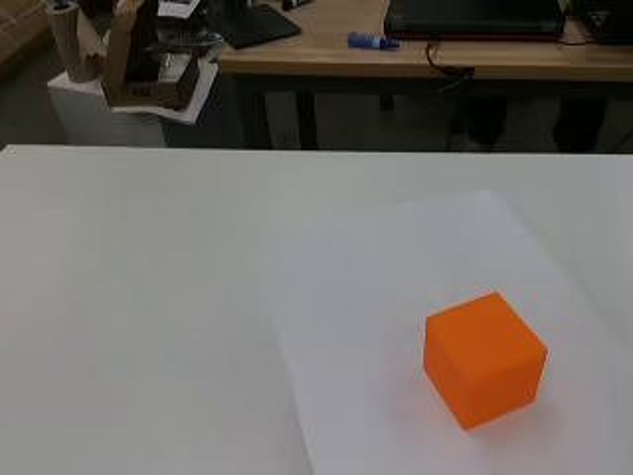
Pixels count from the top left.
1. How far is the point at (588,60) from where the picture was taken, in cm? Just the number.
115.6
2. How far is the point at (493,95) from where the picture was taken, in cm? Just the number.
121.7
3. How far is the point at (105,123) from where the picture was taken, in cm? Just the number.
174.3
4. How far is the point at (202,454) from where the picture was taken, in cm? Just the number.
47.2
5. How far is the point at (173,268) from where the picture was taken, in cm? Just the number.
63.1
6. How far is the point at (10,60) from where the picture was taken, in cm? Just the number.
289.0
